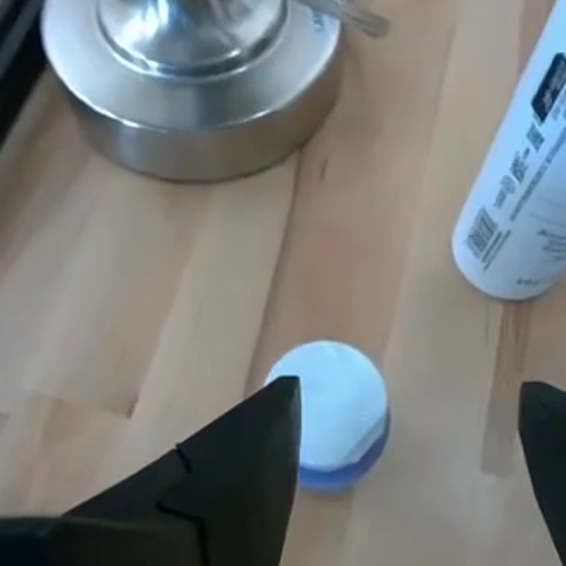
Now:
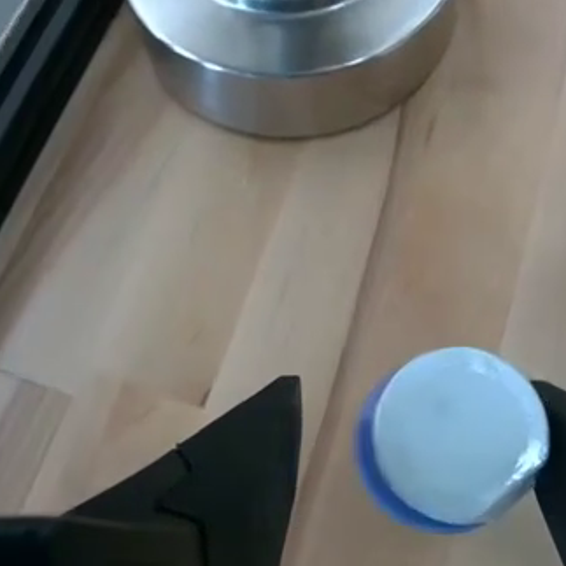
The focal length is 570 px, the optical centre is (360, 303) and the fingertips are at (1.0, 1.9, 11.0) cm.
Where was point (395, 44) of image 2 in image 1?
[291, 100]
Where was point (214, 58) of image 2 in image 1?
[132, 116]
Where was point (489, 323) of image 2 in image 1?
[377, 331]
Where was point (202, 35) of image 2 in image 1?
[120, 97]
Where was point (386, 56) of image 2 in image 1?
[283, 110]
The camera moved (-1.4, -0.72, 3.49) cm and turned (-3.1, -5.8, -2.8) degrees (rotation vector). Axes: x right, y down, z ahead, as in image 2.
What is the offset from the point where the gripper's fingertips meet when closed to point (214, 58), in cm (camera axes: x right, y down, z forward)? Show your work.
Same point in image 1: (132, 116)
Lens distortion: small
With the camera's turn undone = (132, 116) rotated by (3.1, 5.8, 2.8) degrees = (203, 79)
Disparity in y = 79 - 58 = 21 px
Pixels from centre = 79 - 303 = -224 px
Depth = (focal length * move down - pixels from centre * move ahead) / disparity = (570 * (-0.72) - (-224) * 3.49) / 21 = (-410.4 - (-781.76)) / 21 = 371.36 / 21 = 17.7 cm
Right of the camera = (x - centre x) * depth / focal length = (214 - 360) * 17.7 / 570 = -4.5 cm
Down from the camera = (y - centre y) * depth / focal length = (58 - 303) * 17.7 / 570 = -7.6 cm
From the fingertips = (right, down, depth) - fingertips = (-4.5, -7.6, 17.7) - (1.0, 1.9, 11.0) = (-5.5, -9.5, 6.7) cm
Between the fingers? no
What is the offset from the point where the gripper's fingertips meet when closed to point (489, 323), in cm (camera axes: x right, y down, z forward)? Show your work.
Same point in image 1: (377, 331)
Lens distortion: small
With the camera's turn undone = (377, 331) rotated by (3.1, 5.8, 2.8) degrees = (434, 302)
Disparity in x = 434 - 489 = -55 px
Pixels from centre = 434 - 360 = 74 px
Depth = (focal length * move right - pixels from centre * move ahead) / disparity = (570 * (-1.4) - 74 * 3.49) / (-55) = (-798 - 258.26) / (-55) = -1056.26 / (-55) = 19.2 cm
Right of the camera = (x - centre x) * depth / focal length = (489 - 360) * 19.2 / 570 = 4.3 cm
Down from the camera = (y - centre y) * depth / focal length = (323 - 303) * 19.2 / 570 = 0.7 cm
From the fingertips = (right, down, depth) - fingertips = (4.3, 0.7, 19.2) - (1.0, 1.9, 11.0) = (3.3, -1.2, 8.2) cm
Between the fingers? no
